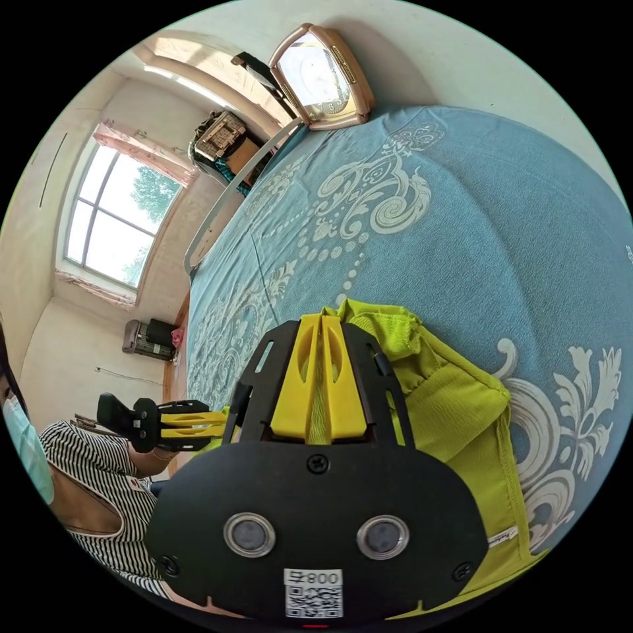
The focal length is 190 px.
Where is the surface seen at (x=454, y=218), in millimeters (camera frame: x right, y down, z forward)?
(159, -121, 162)

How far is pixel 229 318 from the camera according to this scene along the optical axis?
0.441 metres

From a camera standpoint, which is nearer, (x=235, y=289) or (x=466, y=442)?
(x=466, y=442)

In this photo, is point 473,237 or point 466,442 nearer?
point 466,442

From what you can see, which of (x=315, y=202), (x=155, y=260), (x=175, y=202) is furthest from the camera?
(x=155, y=260)

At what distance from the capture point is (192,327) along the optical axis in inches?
25.39

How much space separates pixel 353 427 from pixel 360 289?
18.7 centimetres

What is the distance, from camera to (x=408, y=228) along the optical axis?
201mm

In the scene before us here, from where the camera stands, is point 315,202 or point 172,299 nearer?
point 315,202

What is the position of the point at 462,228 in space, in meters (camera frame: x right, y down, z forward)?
(0.161, -0.104, 0.154)

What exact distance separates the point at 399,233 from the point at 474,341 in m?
0.155

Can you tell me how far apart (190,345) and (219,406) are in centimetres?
37.6

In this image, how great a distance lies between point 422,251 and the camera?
183mm

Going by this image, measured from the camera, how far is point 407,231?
20.1cm

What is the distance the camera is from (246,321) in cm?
38.4

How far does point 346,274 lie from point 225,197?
2.730ft

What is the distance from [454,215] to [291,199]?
42.0 cm

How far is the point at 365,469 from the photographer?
0.043 m

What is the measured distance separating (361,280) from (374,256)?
37 mm

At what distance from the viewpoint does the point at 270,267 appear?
38.3 centimetres

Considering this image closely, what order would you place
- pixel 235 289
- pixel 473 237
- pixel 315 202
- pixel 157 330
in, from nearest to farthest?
pixel 473 237
pixel 315 202
pixel 235 289
pixel 157 330

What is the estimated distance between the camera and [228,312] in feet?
1.496

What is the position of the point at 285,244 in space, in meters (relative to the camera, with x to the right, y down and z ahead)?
(-0.072, -0.165, 0.374)
